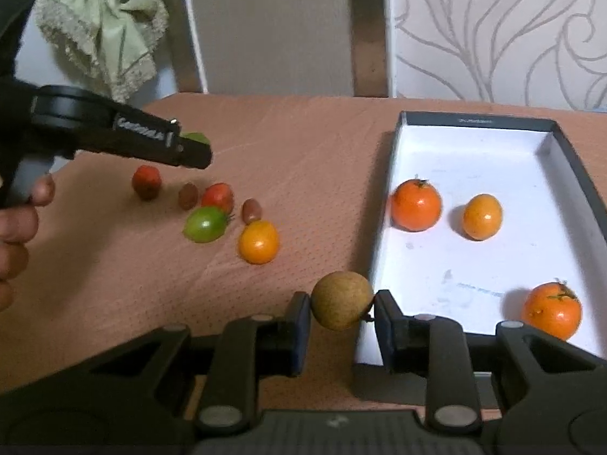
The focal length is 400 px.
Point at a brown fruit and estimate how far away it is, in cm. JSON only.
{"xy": [343, 295], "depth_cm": 14.0}
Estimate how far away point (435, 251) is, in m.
0.294
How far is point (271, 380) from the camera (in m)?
0.214
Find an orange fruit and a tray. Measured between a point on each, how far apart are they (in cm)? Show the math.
Orange fruit: pixel (481, 218), depth ≈ 28.4 cm
Tray: pixel (559, 232), depth ≈ 29.7 cm
Difference in the image plane ≈ 7.8 cm
Depth difference = 29.7 - 28.4 = 1.3 cm
Straight-line distance = √(difference in the image plane² + depth difference²) = √(7.8² + 1.3²) = 7.9 cm
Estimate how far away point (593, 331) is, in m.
0.216
